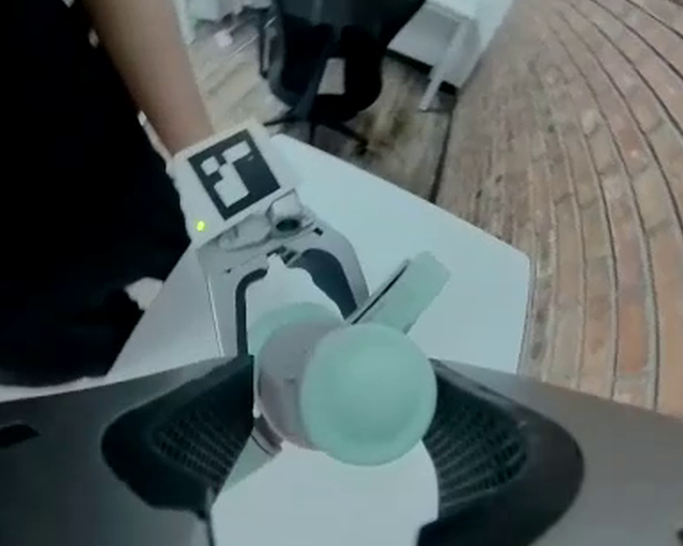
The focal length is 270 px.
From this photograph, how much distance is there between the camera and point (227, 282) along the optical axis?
198 millimetres

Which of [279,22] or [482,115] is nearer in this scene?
[279,22]

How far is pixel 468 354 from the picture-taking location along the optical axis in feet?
1.394

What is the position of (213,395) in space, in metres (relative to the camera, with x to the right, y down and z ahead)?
(-0.036, 0.035, 0.070)

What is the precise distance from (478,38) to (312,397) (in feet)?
7.483

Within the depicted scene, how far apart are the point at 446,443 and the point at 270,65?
125.6 cm

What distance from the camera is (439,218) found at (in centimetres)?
49.0

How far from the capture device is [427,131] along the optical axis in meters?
1.561

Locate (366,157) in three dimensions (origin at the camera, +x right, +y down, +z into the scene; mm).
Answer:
(142, -636, 1402)

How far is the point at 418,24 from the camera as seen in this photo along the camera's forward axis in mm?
1456

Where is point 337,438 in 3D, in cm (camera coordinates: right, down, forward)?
(-0.1, 4.2, 6.5)

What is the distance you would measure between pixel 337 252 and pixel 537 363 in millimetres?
411

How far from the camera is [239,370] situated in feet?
0.279

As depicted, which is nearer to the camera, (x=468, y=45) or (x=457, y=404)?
(x=457, y=404)

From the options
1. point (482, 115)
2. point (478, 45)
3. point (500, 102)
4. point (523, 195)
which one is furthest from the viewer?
point (478, 45)

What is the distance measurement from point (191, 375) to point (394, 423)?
2.27 inches

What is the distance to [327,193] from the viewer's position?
1.507 ft

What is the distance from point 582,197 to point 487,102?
96.7 centimetres

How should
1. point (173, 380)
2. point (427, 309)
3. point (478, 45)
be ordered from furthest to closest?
point (478, 45) > point (427, 309) > point (173, 380)

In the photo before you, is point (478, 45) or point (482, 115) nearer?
point (482, 115)

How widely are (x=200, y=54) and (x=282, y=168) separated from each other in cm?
225.1

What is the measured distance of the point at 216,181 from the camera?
0.528ft

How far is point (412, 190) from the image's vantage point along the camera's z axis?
1.389 m
